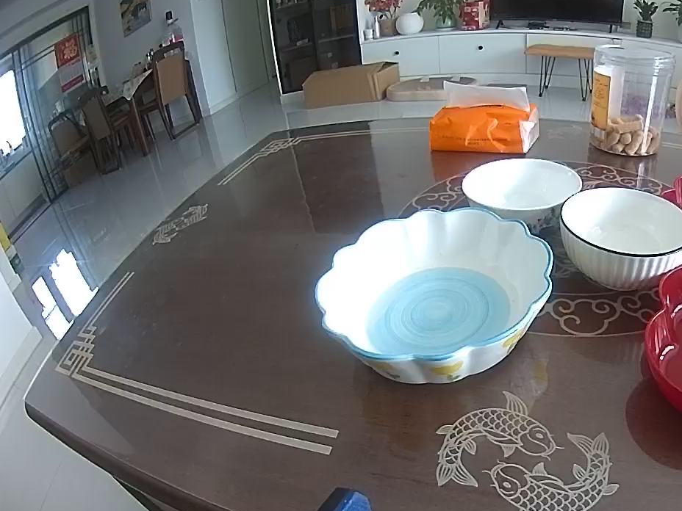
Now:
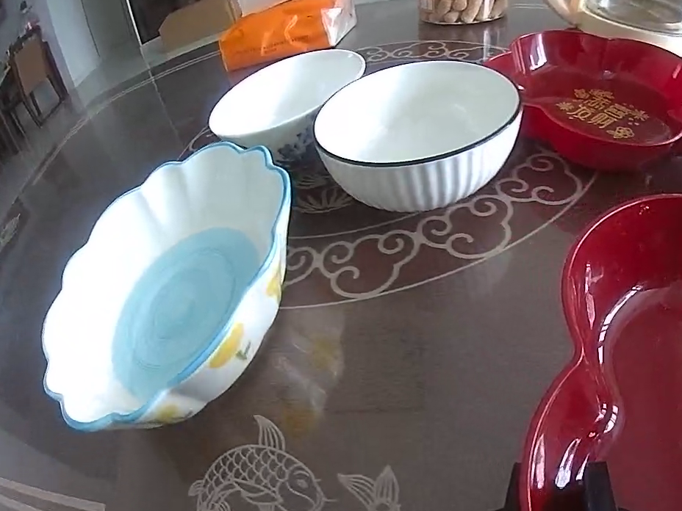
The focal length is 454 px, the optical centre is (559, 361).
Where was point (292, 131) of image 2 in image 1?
[534, 216]
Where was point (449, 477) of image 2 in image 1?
[641, 444]
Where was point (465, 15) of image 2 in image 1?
[628, 148]
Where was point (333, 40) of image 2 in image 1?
[525, 148]
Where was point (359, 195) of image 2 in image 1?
[587, 270]
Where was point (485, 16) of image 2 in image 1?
[643, 151]
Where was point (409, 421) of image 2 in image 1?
[617, 410]
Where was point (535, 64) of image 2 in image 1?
out of view
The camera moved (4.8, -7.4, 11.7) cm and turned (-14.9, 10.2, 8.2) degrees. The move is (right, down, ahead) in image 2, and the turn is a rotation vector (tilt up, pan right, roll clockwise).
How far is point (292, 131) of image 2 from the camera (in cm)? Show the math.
Same point in image 1: (534, 216)
Lens distortion: too large to triangulate
Depth ≈ 20.2 cm
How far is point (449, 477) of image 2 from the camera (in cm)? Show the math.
Same point in image 1: (641, 444)
Lens distortion: small
Corrected for the turn = (641, 444) rotated by (14.9, -10.2, -8.2) degrees = (561, 318)
Parallax in y = 318 - 477 = -159 px
Pixels from centre = 318 - 361 = -43 px
Depth = (focal length * move down - pixels from centre * move ahead) / parallax = (454 * (-7.4) - (-43) * 11.7) / (-159) = (-3359.6 - (-503.1)) / (-159) = -2856.5 / (-159) = 18.0 cm
